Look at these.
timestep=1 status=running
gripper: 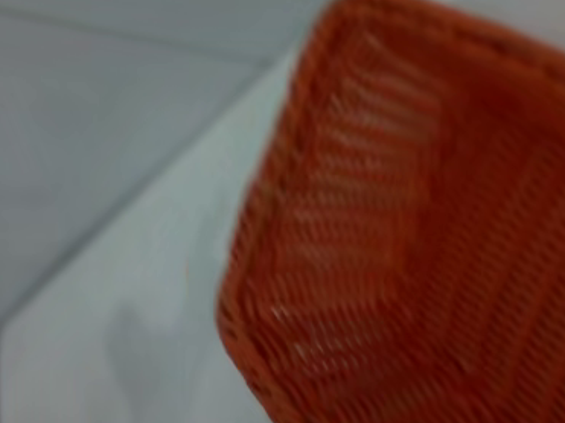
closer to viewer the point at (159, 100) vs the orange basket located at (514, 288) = the orange basket located at (514, 288)
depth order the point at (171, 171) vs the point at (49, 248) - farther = the point at (49, 248)
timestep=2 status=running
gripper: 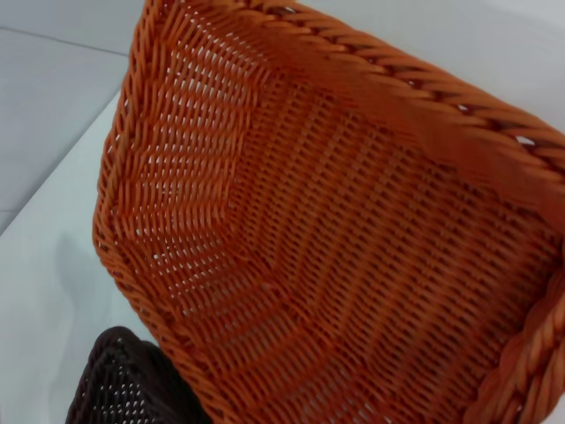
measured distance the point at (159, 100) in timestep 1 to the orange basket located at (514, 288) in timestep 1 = 283 millimeters
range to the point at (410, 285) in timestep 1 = 452 millimeters
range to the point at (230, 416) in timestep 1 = 564 millimeters
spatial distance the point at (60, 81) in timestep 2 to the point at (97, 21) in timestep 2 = 80 millimeters
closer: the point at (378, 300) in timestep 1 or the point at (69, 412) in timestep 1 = the point at (378, 300) in timestep 1
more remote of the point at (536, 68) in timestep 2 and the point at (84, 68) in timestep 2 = the point at (84, 68) in timestep 2
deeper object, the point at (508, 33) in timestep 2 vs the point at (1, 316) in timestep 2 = the point at (1, 316) in timestep 2
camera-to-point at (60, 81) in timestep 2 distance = 454 millimeters
